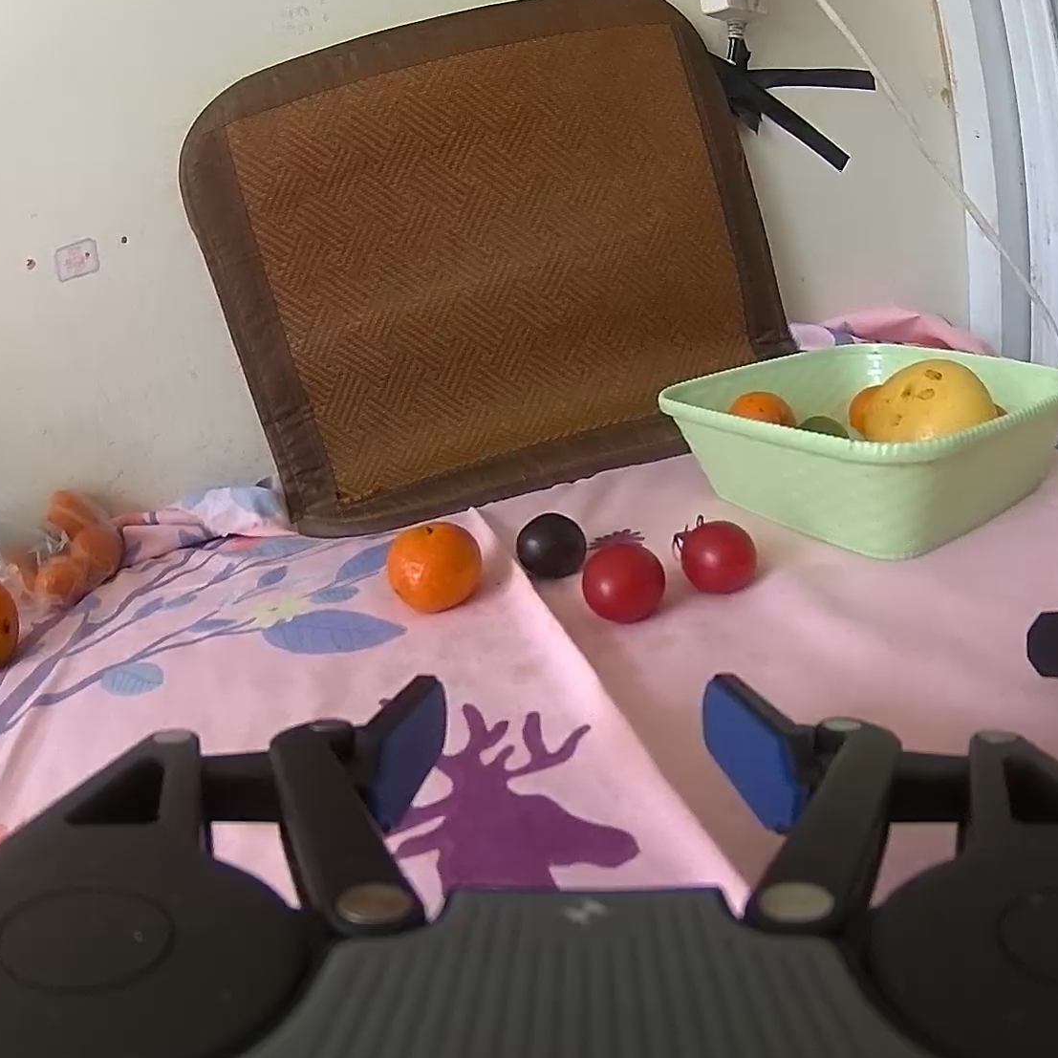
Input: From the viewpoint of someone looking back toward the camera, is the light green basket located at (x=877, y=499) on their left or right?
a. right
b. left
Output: b
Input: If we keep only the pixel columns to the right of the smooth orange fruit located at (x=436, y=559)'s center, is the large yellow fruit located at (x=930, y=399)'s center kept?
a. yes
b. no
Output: a
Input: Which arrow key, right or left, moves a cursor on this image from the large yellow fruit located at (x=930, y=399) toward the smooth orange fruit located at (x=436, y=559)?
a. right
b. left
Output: b
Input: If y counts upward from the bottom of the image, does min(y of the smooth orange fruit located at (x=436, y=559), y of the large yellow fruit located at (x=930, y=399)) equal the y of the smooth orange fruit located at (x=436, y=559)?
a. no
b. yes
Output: b
